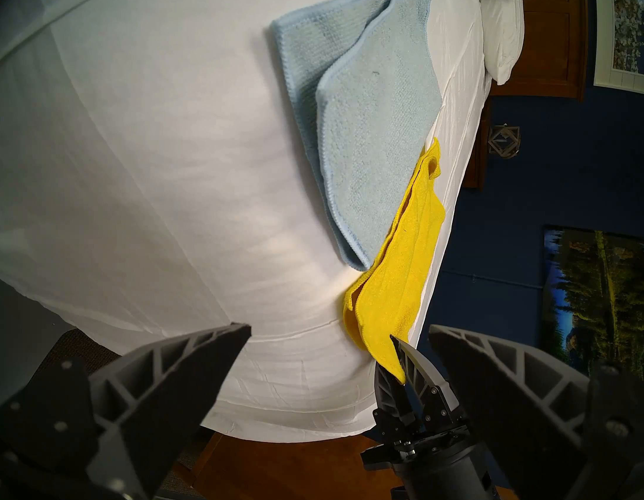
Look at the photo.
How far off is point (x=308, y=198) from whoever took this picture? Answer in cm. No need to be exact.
~16cm
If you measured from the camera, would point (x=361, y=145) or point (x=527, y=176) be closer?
point (x=361, y=145)
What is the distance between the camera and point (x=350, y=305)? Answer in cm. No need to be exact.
~22cm
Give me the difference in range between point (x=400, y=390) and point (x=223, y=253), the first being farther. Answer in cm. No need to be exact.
~10cm
